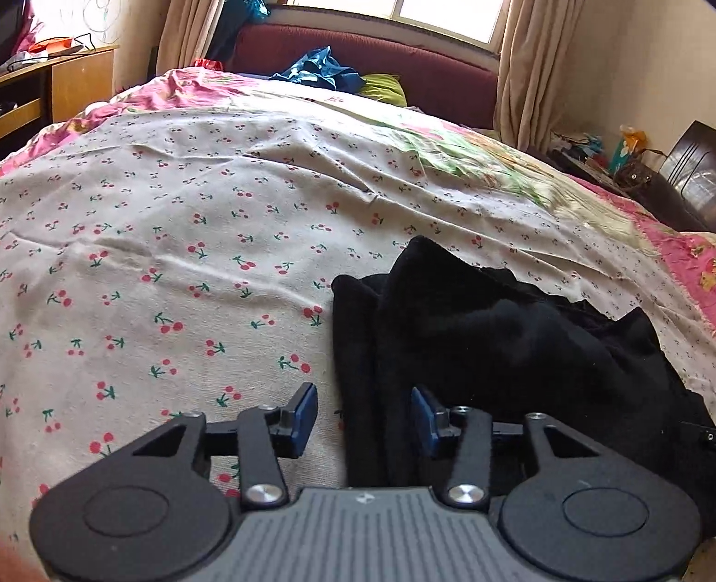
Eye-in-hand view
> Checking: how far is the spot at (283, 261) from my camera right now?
24.8 centimetres
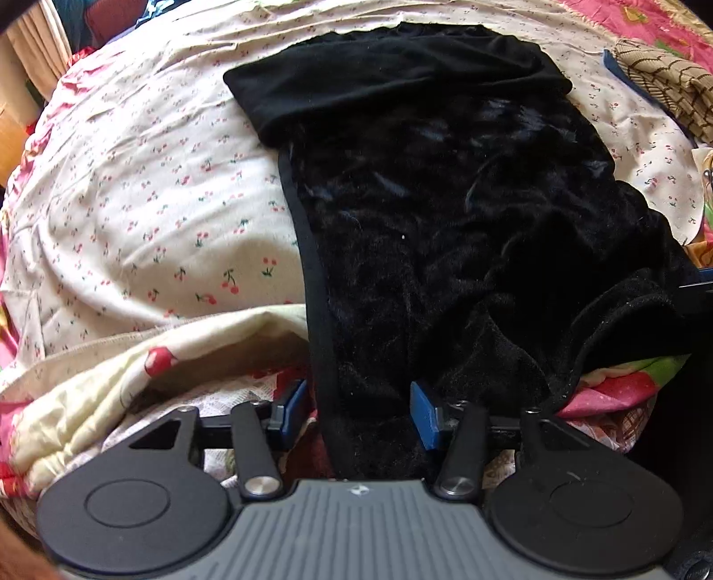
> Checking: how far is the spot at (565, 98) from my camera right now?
25.9 centimetres
